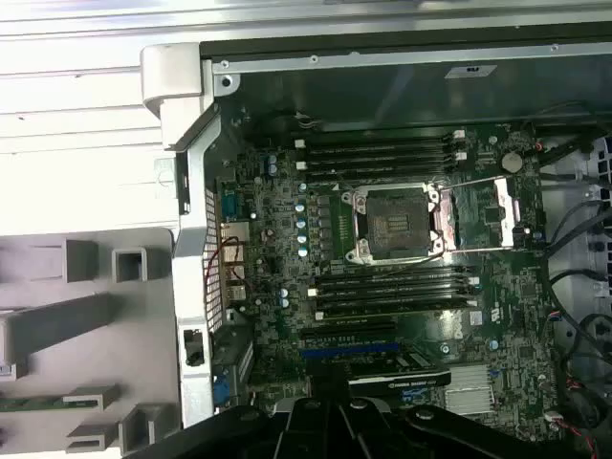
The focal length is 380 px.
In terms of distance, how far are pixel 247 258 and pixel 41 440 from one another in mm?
264

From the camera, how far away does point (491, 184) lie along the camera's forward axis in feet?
1.192

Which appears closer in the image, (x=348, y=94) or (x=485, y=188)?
(x=348, y=94)

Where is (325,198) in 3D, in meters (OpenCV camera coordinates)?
(0.018, -0.033, 0.354)

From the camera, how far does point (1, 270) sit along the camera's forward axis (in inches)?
14.25

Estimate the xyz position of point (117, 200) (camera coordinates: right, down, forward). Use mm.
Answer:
(-187, -34, 373)

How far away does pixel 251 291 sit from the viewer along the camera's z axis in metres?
0.353

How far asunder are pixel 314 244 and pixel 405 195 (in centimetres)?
9.9

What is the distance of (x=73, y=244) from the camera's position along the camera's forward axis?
33.4 cm

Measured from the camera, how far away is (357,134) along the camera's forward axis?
1.187ft

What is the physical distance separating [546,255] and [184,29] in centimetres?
41.4

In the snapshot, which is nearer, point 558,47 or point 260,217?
point 558,47

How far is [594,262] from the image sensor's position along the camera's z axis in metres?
0.375

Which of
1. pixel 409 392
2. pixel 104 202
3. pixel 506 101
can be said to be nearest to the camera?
pixel 506 101

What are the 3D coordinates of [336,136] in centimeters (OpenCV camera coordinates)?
(2.9, -9.3, 36.1)

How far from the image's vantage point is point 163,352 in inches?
14.33

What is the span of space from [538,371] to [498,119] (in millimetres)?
244

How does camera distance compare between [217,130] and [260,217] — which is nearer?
[217,130]

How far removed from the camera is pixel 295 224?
35.0 cm

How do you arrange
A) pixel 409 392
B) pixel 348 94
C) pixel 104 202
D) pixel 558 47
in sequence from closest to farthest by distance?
pixel 558 47, pixel 348 94, pixel 409 392, pixel 104 202

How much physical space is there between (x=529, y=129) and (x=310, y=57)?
0.265 meters

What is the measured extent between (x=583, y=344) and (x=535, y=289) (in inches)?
2.79

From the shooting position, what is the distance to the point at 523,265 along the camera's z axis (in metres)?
0.361
